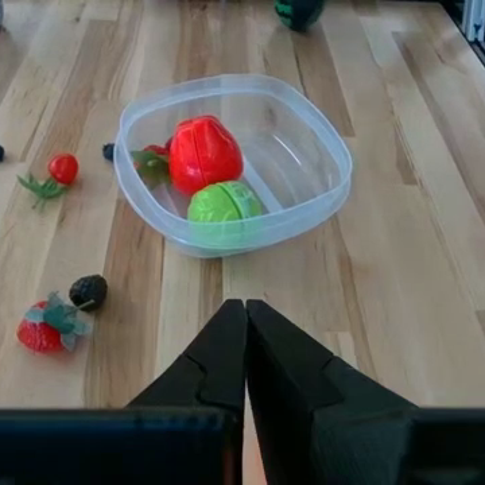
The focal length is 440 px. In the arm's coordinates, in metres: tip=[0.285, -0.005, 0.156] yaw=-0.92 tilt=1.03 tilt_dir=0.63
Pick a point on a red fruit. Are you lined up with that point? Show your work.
Red fruit: at (39, 336)
Going straight down, the gripper lands at: (222, 474)
Gap right in the picture ≈ -0.116 m
Gap up in the picture ≈ 0.074 m
Picture right, in the arm's axes = (cos(yaw), sin(yaw)) = (cos(-0.92), sin(-0.92)) = (0.606, -0.796)
Picture up, in the arm's axes = (-sin(yaw), cos(yaw)) = (0.796, 0.606)
Move = gap right × picture right + gap up × picture up = -0.116 × (0.606, -0.796) + 0.074 × (0.796, 0.606) = (-0.011, 0.137) m
New position = tip + move = (0.285, -0.005) + (-0.011, 0.137) = (0.274, 0.132) m
Distance to move = √((-0.011)² + 0.137²) = 0.137 m
Lined up (within 0.02 m)? 0.137 ≥ 0.02, so no
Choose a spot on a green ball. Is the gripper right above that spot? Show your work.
Green ball: at (225, 202)
Going straight down, the gripper lands at: (222, 474)
Gap right in the picture ≈ 0.001 m
Gap up in the picture ≈ 0.160 m
Picture right, in the arm's axes = (cos(yaw), sin(yaw)) = (cos(-0.92), sin(-0.92)) = (0.606, -0.796)
Picture up, in the arm's axes = (-sin(yaw), cos(yaw)) = (0.796, 0.606)
Move = gap right × picture right + gap up × picture up = 0.001 × (0.606, -0.796) + 0.160 × (0.796, 0.606) = (0.128, 0.096) m
New position = tip + move = (0.285, -0.005) + (0.128, 0.096) = (0.413, 0.091) m
Distance to move = √(0.128² + 0.096²) = 0.160 m
Lined up (within 0.02 m)? 0.160 ≥ 0.02, so no
